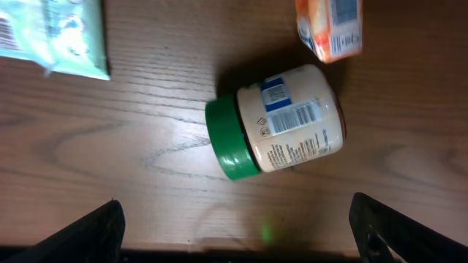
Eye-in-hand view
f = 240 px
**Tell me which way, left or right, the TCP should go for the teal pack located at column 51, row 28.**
Left

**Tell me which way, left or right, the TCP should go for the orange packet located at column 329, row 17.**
Right

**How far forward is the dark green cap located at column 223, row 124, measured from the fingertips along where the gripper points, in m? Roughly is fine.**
0.07m

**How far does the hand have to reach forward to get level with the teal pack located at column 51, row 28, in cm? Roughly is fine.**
9cm

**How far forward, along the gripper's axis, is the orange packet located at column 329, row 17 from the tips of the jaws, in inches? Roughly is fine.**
3in

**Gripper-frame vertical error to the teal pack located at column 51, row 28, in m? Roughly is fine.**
Up 0.07m

